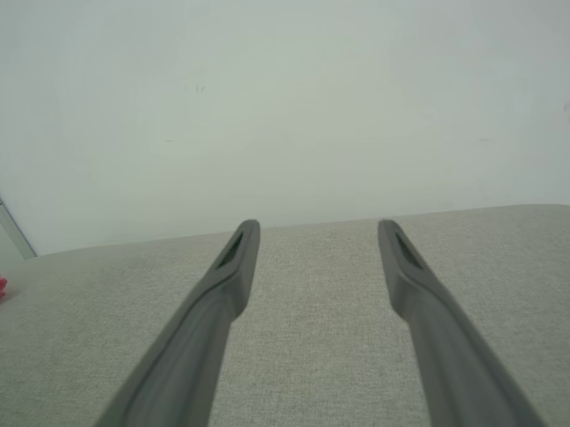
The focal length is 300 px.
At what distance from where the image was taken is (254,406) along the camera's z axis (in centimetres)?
22.8

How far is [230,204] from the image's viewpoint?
2.320ft

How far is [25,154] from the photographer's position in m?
0.768

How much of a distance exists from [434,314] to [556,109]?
67.0cm

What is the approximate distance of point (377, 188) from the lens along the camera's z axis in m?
0.618

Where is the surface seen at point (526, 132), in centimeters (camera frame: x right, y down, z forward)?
(46.2, -15.7, 51.6)

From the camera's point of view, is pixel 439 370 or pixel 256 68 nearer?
pixel 439 370

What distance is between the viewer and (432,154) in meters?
0.567

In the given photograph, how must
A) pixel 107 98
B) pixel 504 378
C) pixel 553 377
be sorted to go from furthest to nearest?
pixel 107 98 → pixel 553 377 → pixel 504 378

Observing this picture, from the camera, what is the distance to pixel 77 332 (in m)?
0.356

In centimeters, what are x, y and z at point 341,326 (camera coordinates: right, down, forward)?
(5.3, 10.6, 27.5)

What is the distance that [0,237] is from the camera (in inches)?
33.04

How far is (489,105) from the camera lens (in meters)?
0.513

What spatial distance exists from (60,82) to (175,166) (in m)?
0.299

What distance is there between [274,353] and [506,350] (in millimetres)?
193

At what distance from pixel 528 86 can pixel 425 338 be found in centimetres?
64.5

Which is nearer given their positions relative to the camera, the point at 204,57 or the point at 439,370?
the point at 439,370

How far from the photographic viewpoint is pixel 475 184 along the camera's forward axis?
0.572m

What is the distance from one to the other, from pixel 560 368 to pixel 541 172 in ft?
1.646

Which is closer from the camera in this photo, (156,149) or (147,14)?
(147,14)

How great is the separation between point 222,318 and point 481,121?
629 mm

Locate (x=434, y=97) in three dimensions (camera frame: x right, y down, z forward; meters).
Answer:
(0.281, -0.220, 0.528)

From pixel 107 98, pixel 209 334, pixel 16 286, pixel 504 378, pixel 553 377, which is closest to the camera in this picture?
pixel 504 378
